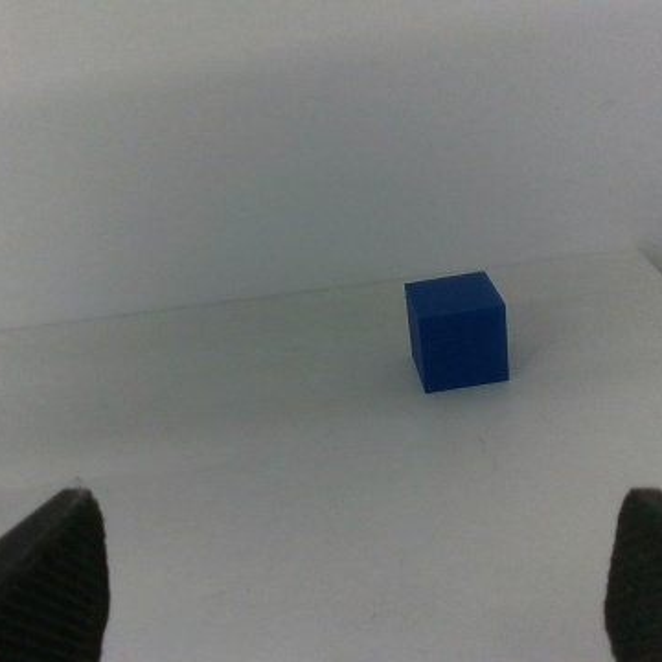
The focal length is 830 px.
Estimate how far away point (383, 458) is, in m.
0.448
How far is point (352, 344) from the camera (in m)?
0.568
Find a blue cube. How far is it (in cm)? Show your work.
Position in the image: (455, 304)
Opposite edges: (450, 276), (467, 385)
Size in the image = √((467 - 450)² + (385 - 276)²) = 110 px
True size ≈ 6.6 cm
Depth = focal length · true size / size in the image = 830 · 6.6 / 110 = 49.8 cm
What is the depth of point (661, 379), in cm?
48.3
